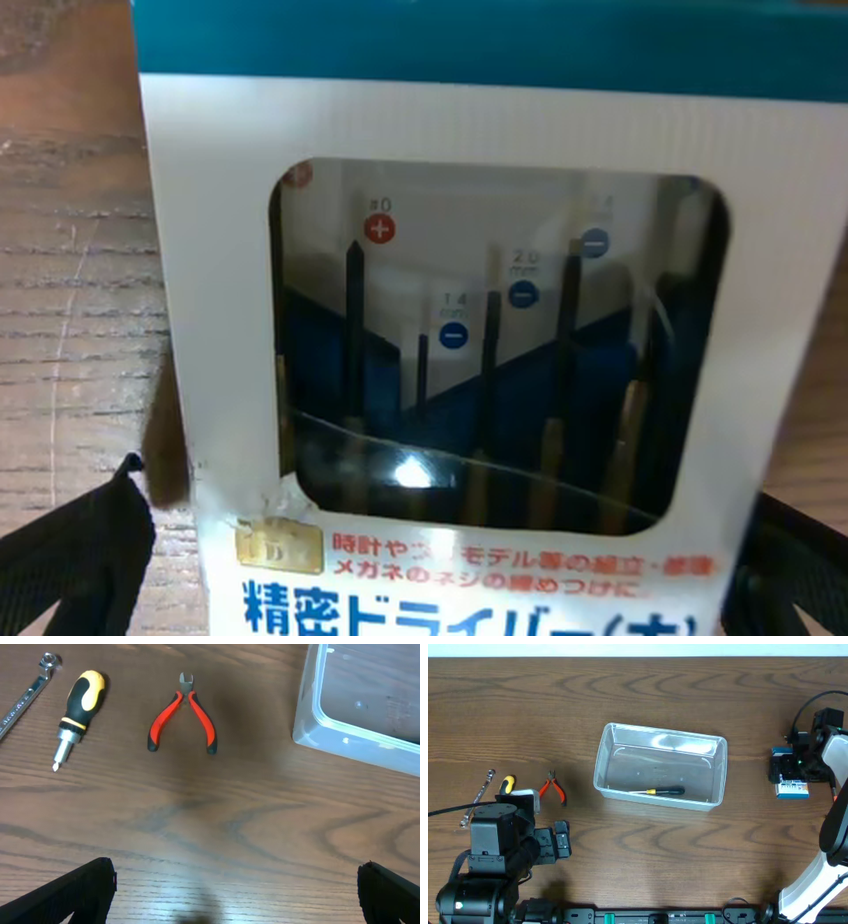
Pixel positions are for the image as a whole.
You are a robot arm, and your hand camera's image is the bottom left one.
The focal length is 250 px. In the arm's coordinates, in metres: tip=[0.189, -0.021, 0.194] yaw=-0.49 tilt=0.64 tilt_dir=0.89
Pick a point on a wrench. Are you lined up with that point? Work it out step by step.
Wrench: pixel (22, 702)
Where the gripper would land if lowered straight down: (212, 842)
Gap right in the image: about -0.220 m
Gap up in the image: about 0.156 m
Image right, in the arm's axes = (cos(yaw), sin(yaw)) = (cos(-0.49), sin(-0.49)) = (0.882, -0.471)
Image up, in the arm's axes = (-sin(yaw), cos(yaw)) = (0.471, 0.882)
Move = gap right * image right + gap up * image up = -0.220 * (0.882, -0.471) + 0.156 * (0.471, 0.882) = (-0.121, 0.241) m
Goal = tip + move = (0.189, -0.021) + (-0.121, 0.241) = (0.068, 0.220) m
Length of the move = sqrt((-0.121)^2 + 0.241^2) = 0.270 m
Lined up (within 0.02 m)? 0.270 >= 0.02, so no
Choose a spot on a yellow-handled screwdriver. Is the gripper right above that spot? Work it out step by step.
Yellow-handled screwdriver: pixel (76, 710)
Where the gripper would land if lowered straight down: (212, 842)
Gap right in the image: about -0.154 m
Gap up in the image: about 0.141 m
Image right, in the arm's axes = (cos(yaw), sin(yaw)) = (cos(-0.49), sin(-0.49)) = (0.882, -0.471)
Image up, in the arm's axes = (-sin(yaw), cos(yaw)) = (0.471, 0.882)
Move = gap right * image right + gap up * image up = -0.154 * (0.882, -0.471) + 0.141 * (0.471, 0.882) = (-0.069, 0.197) m
Goal = tip + move = (0.189, -0.021) + (-0.069, 0.197) = (0.120, 0.176) m
Length of the move = sqrt((-0.069)^2 + 0.197^2) = 0.209 m
Lined up (within 0.02 m)? 0.209 >= 0.02, so no
